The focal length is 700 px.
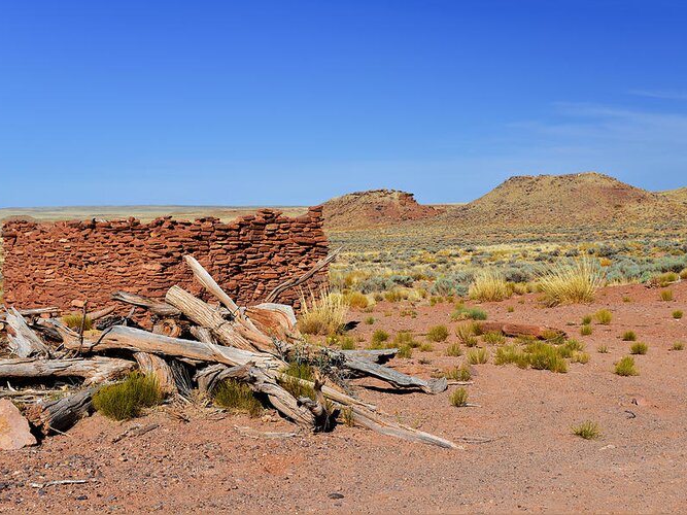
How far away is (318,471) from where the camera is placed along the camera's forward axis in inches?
232

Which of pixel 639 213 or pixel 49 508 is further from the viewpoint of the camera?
pixel 639 213

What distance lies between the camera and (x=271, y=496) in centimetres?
532

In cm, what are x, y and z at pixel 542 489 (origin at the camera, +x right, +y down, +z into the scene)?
(154, 180, 540)

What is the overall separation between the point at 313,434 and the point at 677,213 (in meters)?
79.4

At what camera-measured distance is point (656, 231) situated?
57.7m

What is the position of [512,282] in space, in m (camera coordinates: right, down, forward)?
(5.08, 0.76, 20.90)

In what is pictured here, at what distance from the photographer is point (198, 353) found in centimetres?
805

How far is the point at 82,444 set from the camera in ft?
21.4

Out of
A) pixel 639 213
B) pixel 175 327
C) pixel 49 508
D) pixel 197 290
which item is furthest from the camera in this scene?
pixel 639 213

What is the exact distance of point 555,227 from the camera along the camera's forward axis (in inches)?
2935

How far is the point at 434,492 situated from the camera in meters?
5.36

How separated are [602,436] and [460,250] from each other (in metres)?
34.9

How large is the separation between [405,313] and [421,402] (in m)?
8.02

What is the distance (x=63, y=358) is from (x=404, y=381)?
162 inches

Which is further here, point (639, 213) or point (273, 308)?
point (639, 213)

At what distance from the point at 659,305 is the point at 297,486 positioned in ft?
40.9

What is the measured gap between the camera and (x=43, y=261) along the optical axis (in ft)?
49.2

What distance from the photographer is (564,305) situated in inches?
644

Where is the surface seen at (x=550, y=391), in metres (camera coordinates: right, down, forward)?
(2.60, 1.69, 8.73)

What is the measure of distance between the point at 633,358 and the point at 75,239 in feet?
35.6

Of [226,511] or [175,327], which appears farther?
[175,327]

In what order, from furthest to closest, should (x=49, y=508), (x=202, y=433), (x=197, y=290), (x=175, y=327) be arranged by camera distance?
(x=197, y=290), (x=175, y=327), (x=202, y=433), (x=49, y=508)
